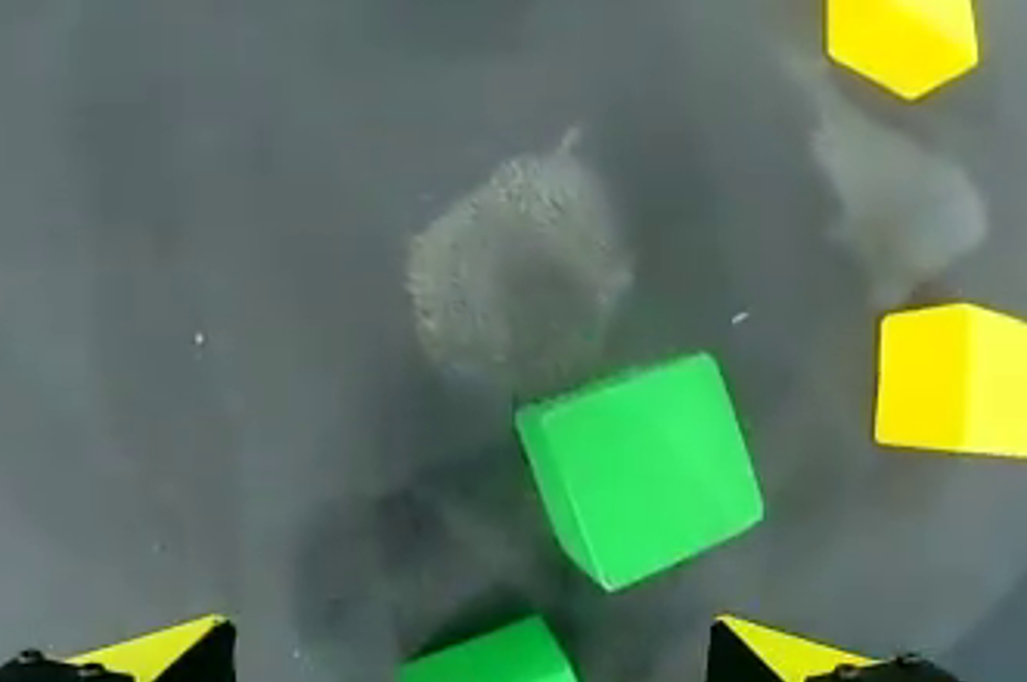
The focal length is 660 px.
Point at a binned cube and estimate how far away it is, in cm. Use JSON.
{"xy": [643, 469], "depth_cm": 9.2}
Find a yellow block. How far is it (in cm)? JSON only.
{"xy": [960, 389], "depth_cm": 10.6}
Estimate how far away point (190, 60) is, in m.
0.114
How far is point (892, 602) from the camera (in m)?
0.130
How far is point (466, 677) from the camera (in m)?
0.103
